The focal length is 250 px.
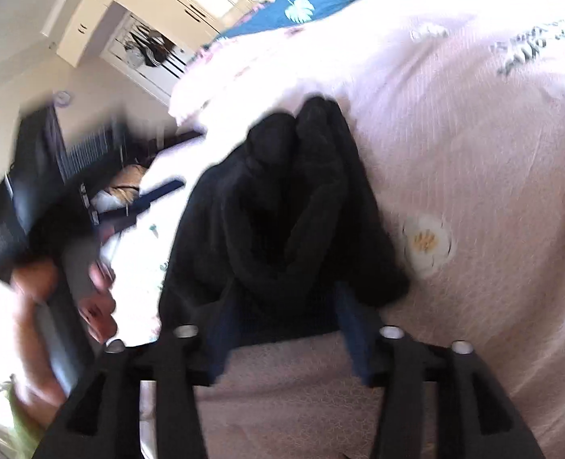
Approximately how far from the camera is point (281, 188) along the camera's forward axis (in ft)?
0.527

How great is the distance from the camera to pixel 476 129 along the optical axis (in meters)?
0.124

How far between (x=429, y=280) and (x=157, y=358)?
0.395ft

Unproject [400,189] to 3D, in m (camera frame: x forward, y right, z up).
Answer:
(0.151, 0.079, 0.026)

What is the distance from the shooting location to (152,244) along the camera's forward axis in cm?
46.3

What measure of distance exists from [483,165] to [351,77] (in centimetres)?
23.2

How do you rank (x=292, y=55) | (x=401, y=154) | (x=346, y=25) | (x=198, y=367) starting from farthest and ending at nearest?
1. (x=292, y=55)
2. (x=346, y=25)
3. (x=401, y=154)
4. (x=198, y=367)

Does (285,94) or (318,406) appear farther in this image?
(285,94)

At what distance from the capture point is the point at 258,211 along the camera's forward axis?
0.154m

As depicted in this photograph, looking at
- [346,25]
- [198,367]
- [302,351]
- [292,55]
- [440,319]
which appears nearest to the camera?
[198,367]

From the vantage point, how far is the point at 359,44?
30.0 cm

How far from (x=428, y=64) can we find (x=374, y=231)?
0.197 m

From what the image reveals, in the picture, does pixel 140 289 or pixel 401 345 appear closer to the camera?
pixel 401 345

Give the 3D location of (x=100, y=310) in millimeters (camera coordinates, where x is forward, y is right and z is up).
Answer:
(124, -120, -54)

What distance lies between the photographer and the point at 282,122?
7.46 inches

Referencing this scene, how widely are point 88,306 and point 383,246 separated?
185mm

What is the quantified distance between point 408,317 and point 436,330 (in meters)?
0.017

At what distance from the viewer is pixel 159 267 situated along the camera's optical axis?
1.310 feet

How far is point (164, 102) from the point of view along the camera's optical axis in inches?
114.71

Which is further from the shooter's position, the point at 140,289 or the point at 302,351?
the point at 140,289

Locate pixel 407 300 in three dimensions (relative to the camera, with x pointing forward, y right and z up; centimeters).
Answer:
(10.9, 6.2, -3.6)

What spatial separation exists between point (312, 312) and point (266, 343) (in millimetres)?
53

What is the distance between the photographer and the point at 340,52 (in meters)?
0.329
